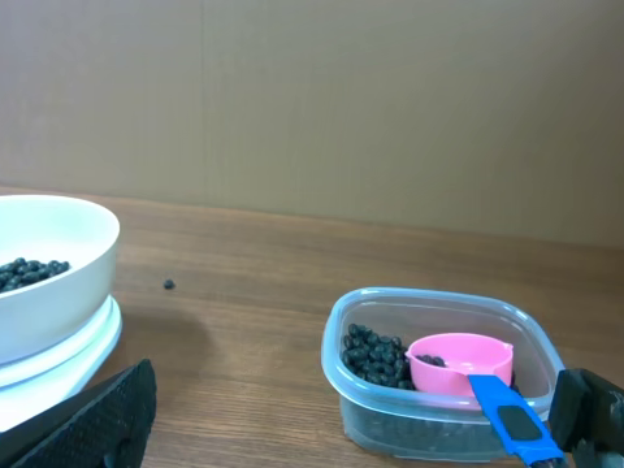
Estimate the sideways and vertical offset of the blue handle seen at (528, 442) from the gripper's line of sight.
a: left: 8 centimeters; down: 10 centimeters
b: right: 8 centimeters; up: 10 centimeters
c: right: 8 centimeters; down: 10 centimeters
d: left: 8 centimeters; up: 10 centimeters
c
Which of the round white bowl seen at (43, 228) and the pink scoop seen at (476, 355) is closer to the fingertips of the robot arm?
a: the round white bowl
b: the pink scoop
b
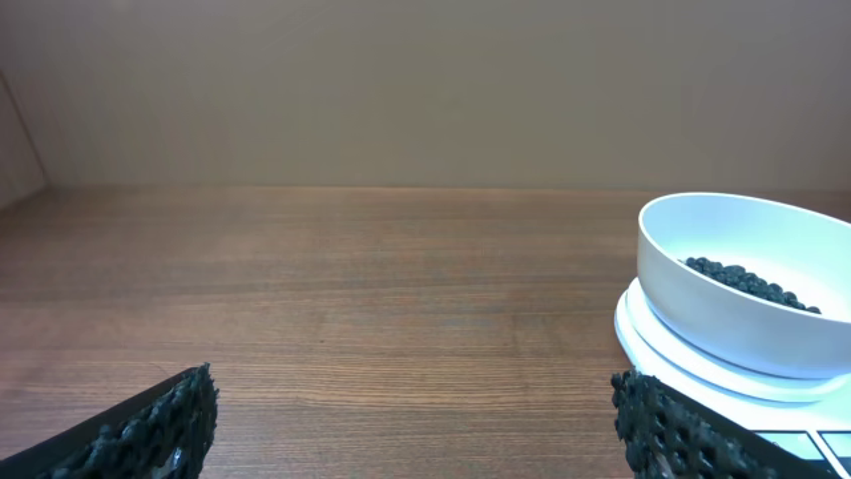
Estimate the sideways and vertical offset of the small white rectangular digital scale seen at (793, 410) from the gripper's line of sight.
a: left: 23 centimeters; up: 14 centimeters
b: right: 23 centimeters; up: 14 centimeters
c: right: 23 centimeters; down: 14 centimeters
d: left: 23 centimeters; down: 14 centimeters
c
